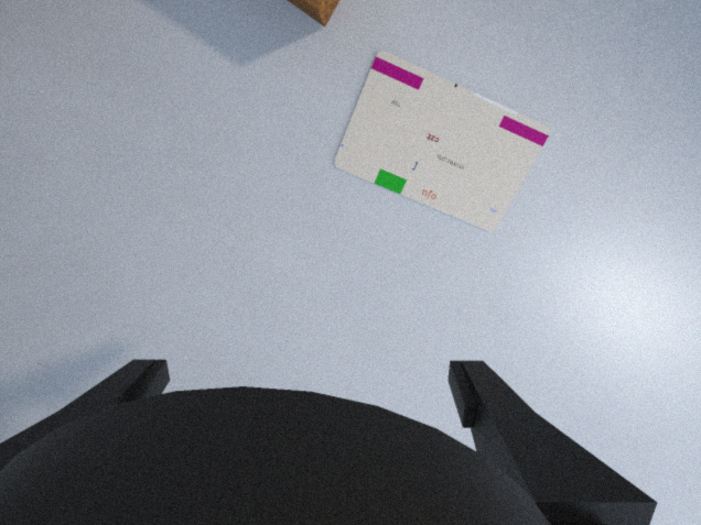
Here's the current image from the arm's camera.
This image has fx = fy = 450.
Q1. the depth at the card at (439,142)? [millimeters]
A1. 205

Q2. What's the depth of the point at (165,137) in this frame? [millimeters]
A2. 207

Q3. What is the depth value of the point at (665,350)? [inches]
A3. 9.6

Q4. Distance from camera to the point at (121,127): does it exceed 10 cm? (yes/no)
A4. Yes

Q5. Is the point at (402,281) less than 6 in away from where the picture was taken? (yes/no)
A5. No

